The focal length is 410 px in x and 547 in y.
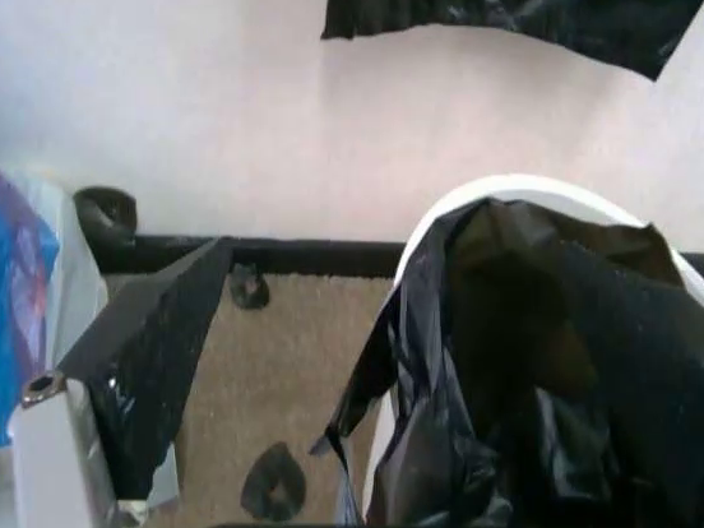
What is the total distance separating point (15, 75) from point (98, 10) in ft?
0.34

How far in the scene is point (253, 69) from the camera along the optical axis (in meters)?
0.39

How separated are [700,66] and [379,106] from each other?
0.34 meters

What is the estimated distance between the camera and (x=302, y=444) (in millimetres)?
469

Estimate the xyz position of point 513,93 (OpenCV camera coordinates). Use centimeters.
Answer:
(17.0, -13.4, 43.0)

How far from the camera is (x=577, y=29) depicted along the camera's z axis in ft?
1.16

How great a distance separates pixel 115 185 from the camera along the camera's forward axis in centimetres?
46.6

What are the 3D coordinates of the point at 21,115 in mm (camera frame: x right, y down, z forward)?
(-322, -108, 404)

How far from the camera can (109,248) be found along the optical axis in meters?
0.51

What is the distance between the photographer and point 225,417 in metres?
0.47

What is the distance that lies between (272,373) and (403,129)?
0.863ft

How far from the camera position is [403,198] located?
0.51 meters

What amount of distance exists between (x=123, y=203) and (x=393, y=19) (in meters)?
0.35

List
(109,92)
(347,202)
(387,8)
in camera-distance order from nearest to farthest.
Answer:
(387,8) < (109,92) < (347,202)

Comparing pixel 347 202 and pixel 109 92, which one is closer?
pixel 109 92

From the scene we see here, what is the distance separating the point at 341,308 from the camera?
55.8 centimetres

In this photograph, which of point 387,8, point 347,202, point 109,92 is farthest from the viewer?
point 347,202

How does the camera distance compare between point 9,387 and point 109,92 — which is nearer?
point 9,387

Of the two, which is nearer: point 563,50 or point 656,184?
point 563,50

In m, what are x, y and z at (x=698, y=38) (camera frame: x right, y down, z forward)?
(0.344, -0.168, 0.401)

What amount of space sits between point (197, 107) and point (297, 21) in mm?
125

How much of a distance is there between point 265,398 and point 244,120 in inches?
9.31

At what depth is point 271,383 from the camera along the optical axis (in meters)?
0.50
